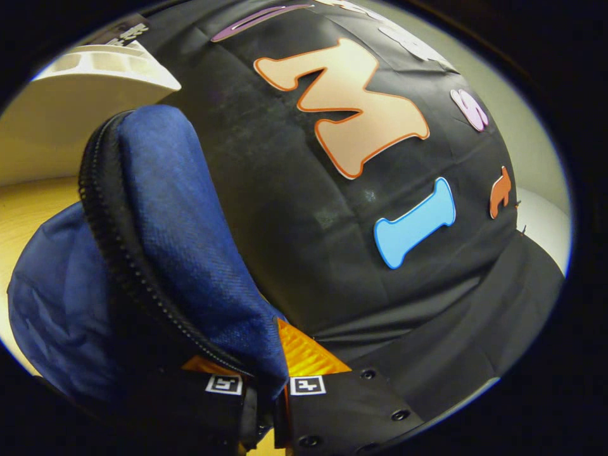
(1) Give me the depth of the spot at pixel (295,101). Roughly is fine. Write numbers in words.
Solution: three hundred forty-seven millimetres
(2) What depth does the camera see the spot at pixel (290,138) at? Roughly is fine. Write numbers in words.
Solution: three hundred seventy-six millimetres
(3) Which has the lower depth value, the spot at pixel (213,101) or the spot at pixel (365,365)?
Solution: the spot at pixel (213,101)
(4) Give the 3D distance separating the spot at pixel (295,101) and the spot at pixel (213,101). Roughly is fine. Write numbers in words.
Solution: one hundred eighty-four millimetres
(5) What's the camera's distance to the spot at pixel (275,301)? Roughly is fine. Write numbers in words.
Solution: five hundred eight millimetres
(6) How far is the spot at pixel (398,262) from me, looking through this camera? Roughly is fine. Write numbers in words.
Solution: four hundred ninety-six millimetres
